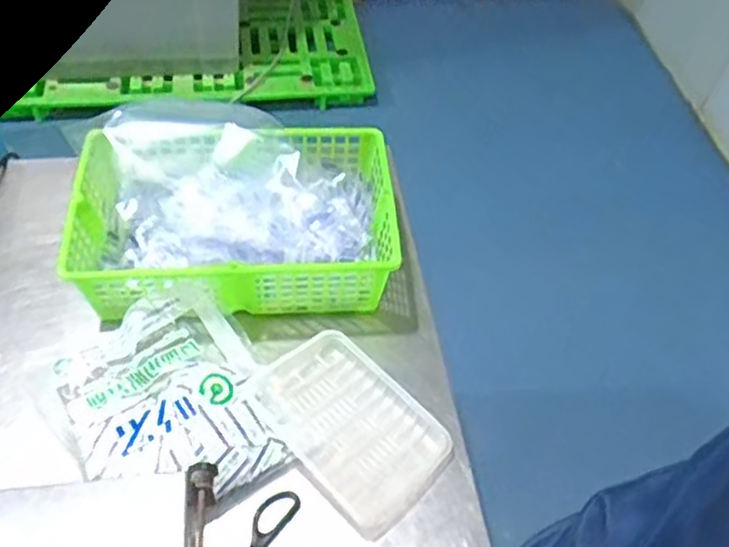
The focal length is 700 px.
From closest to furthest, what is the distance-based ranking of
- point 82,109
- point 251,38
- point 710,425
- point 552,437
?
point 710,425 → point 552,437 → point 82,109 → point 251,38

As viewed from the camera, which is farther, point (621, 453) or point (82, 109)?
point (82, 109)

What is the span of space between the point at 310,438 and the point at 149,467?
15.2 cm

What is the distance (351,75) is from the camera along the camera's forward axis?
7.661ft

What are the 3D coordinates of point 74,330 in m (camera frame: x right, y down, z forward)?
(-0.322, 0.064, 0.778)

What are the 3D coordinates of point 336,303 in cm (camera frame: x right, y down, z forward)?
(-3.2, 3.4, 78.0)

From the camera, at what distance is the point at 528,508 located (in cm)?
149.6

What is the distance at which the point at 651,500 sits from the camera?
38.0 cm

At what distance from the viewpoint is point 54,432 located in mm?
678

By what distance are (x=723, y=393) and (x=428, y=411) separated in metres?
0.872

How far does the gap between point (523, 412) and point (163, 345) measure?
3.458 feet

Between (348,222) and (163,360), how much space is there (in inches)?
10.40

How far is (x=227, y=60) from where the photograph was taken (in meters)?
2.381

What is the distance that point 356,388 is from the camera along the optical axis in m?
0.734

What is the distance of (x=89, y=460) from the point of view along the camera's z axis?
65.4 cm

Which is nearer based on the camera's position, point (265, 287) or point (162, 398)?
point (162, 398)

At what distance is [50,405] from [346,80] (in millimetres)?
1823

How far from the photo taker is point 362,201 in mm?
840

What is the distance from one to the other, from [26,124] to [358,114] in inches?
43.63

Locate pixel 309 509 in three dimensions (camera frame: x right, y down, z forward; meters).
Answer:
(-0.051, 0.223, 0.660)

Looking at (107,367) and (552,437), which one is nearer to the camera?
(107,367)

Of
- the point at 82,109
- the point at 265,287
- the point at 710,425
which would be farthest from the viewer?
the point at 82,109

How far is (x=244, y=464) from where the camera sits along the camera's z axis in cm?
65.1
